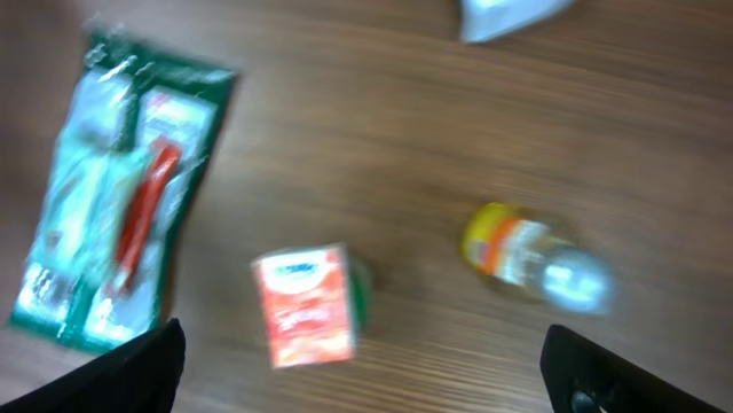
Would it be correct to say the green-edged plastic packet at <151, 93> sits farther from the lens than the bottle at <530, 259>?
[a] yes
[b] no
[a]
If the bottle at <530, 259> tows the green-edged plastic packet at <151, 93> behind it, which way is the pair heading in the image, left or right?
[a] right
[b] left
[a]
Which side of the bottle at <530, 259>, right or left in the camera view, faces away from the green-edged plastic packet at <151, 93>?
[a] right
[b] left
[a]
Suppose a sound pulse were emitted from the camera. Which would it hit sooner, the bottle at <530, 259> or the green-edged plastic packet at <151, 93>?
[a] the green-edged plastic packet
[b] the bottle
[b]
